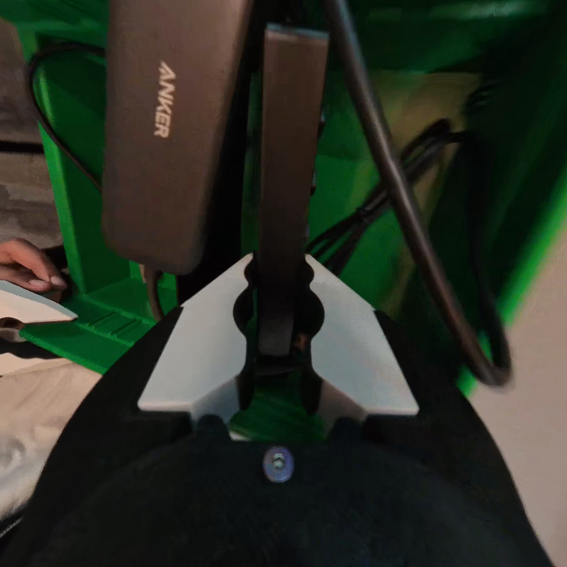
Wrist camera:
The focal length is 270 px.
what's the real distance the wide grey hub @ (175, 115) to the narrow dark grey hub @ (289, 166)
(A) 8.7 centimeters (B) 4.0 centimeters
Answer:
(B) 4.0 centimeters
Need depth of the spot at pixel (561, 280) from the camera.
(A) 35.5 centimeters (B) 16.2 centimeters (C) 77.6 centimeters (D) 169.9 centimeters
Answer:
(B) 16.2 centimeters
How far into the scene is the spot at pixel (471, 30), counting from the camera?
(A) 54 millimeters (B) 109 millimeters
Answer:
(B) 109 millimeters
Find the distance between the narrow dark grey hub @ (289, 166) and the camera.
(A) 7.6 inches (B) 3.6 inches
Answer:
(B) 3.6 inches
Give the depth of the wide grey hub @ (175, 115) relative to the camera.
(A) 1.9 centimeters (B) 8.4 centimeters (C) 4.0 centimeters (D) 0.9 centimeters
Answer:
(B) 8.4 centimeters
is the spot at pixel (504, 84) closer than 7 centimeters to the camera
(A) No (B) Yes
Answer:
(A) No
